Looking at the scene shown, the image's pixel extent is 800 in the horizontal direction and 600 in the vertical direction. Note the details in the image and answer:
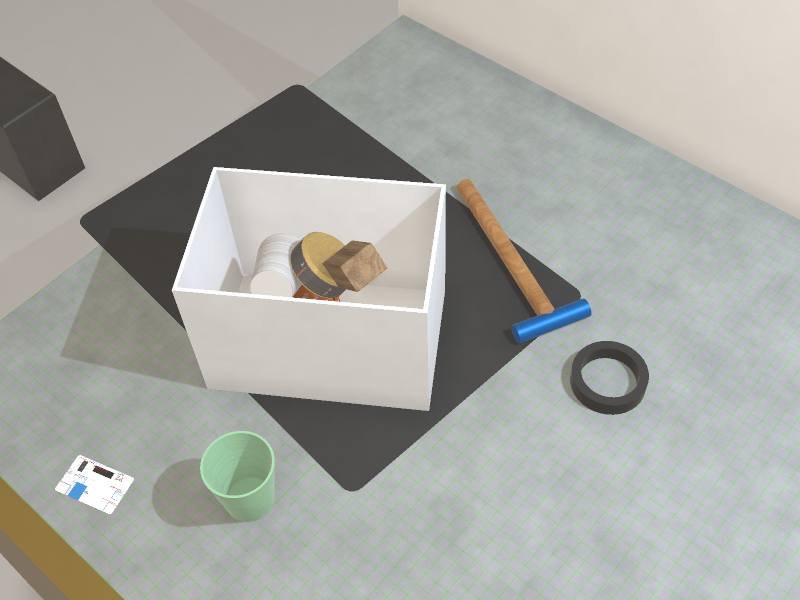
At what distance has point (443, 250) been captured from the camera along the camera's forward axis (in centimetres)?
130.0

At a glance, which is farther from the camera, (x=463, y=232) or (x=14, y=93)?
(x=14, y=93)

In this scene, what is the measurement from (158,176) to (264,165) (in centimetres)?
16.9

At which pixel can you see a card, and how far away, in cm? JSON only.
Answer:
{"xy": [94, 484], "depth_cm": 124.5}

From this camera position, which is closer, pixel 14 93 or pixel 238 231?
pixel 238 231

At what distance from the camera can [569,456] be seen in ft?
4.093

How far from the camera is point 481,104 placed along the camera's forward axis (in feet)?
5.378

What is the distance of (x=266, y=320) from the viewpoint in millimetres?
1172

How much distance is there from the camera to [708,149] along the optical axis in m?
1.500

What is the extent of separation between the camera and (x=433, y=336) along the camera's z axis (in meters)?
1.254

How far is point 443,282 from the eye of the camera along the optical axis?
1358 millimetres

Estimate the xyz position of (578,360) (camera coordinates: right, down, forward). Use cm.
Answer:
(23.7, 8.0, 130.4)

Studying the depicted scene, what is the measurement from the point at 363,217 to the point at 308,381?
0.744 feet

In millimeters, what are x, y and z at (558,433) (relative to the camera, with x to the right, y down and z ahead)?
(204, 172, 1268)

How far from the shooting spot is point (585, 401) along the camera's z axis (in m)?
1.282

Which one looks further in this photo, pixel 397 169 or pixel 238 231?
pixel 397 169

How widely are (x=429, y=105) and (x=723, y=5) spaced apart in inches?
19.96

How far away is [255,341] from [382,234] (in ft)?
0.769
